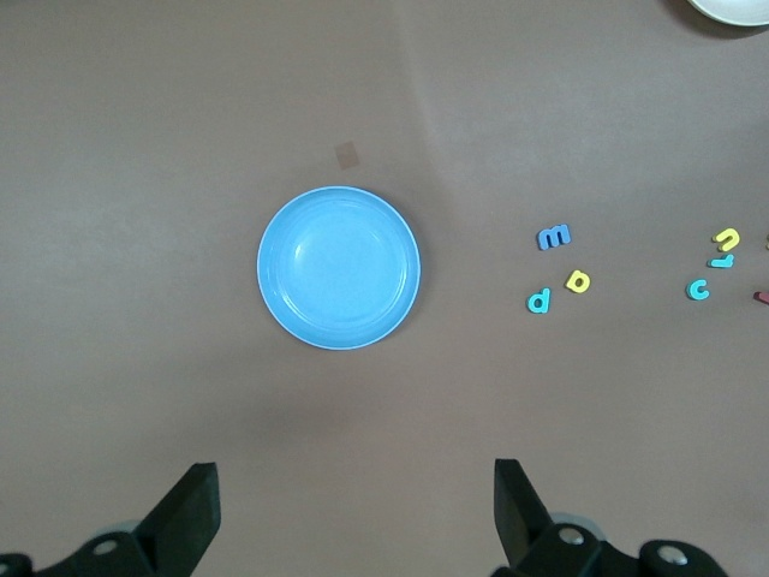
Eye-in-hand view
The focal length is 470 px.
- How far does the hand need to go straight ahead to be even with the blue plate at (338, 261), in mm? Roughly is fine. Answer in JSON.
- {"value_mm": 419}
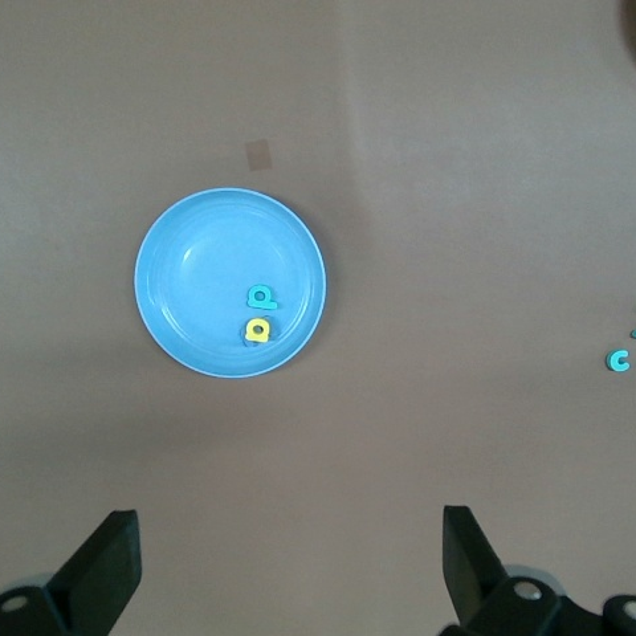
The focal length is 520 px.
- How far does the hand need to go straight ahead to be even with the blue plate at (225, 241), in mm? Roughly is fine. Answer in JSON.
- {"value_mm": 388}
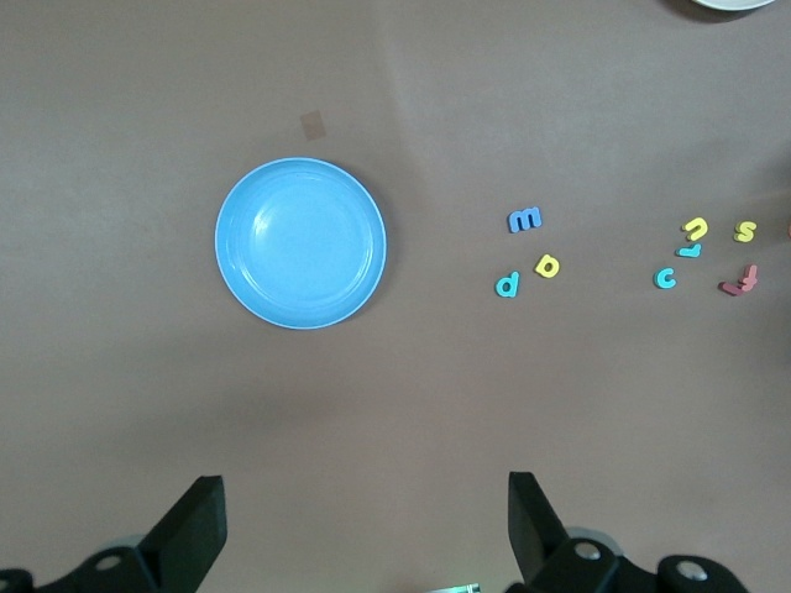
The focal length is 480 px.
- How far does the hand need to go straight ahead to be even with the blue plate at (300, 240), in mm? Roughly is fine. Answer in JSON.
- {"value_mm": 413}
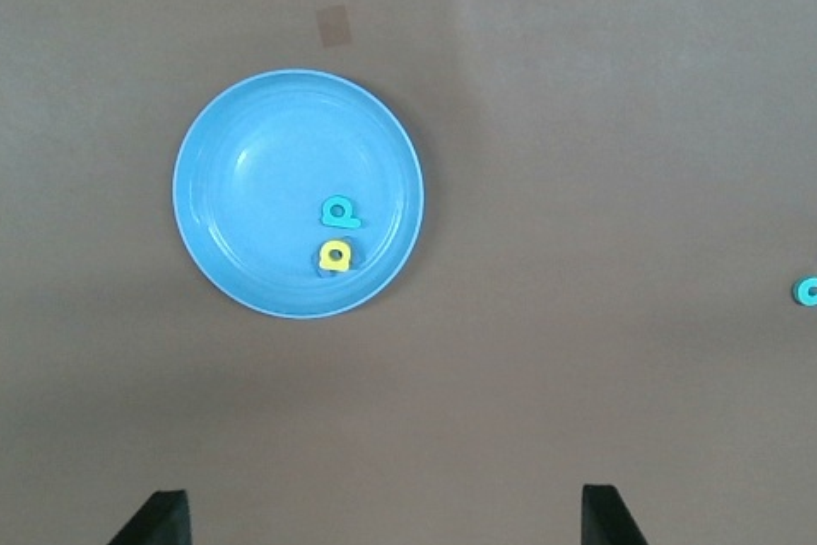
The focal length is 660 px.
- How far does the hand need to go straight ahead to be even with the blue plate at (286, 140), in mm? Roughly is fine. Answer in JSON.
- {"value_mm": 380}
